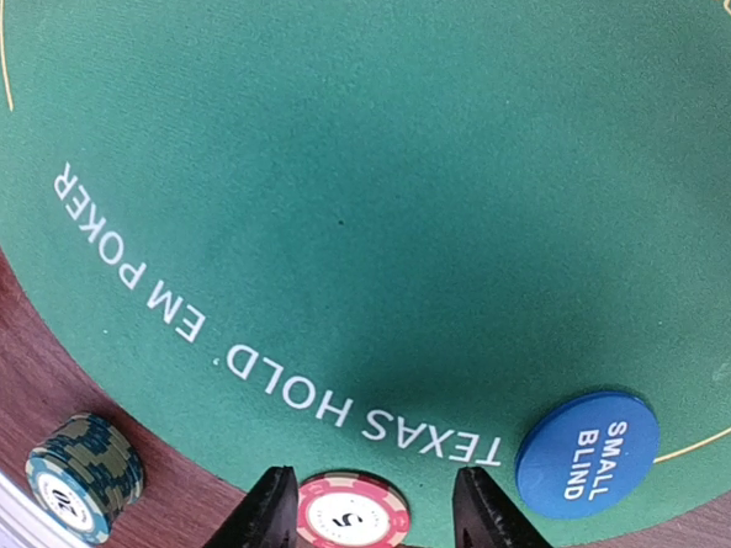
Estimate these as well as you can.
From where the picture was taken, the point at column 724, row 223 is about 89 mm away.
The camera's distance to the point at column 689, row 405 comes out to 103 mm.
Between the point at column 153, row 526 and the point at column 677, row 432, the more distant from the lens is the point at column 153, row 526.
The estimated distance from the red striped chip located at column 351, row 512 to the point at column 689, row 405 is 116 mm.
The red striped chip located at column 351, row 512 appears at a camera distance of 120 mm.
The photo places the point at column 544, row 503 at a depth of 111 mm.
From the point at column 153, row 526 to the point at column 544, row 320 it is 174 mm.
